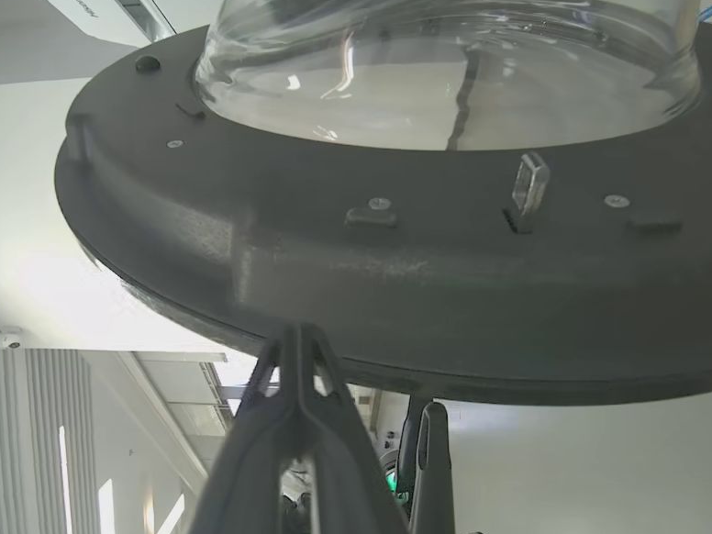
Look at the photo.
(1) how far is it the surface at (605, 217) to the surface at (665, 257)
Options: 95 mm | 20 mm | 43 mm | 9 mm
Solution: 20 mm
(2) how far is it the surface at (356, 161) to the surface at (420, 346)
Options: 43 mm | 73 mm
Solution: 73 mm
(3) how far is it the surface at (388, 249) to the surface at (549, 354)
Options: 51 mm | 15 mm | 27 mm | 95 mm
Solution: 51 mm
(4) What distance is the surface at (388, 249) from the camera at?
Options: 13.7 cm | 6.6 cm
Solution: 13.7 cm
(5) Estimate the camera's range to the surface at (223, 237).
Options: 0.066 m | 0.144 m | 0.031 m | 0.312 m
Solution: 0.144 m
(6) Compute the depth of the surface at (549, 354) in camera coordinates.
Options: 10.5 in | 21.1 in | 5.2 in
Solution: 5.2 in
